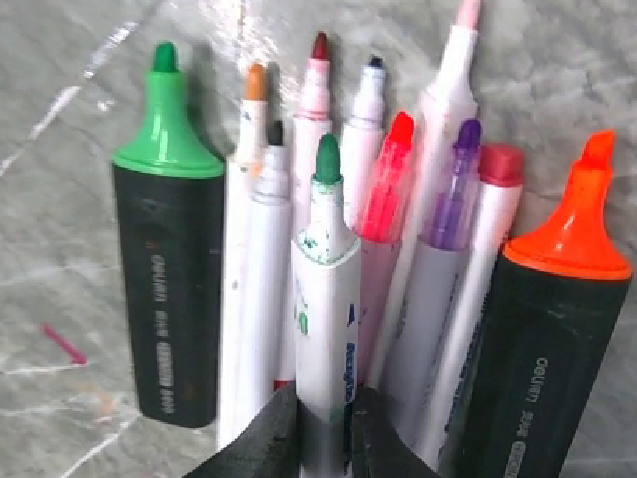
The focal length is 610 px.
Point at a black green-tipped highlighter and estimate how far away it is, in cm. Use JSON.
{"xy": [168, 267], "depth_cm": 14.7}
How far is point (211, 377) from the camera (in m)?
0.165
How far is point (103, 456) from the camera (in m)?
0.202
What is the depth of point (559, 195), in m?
0.134
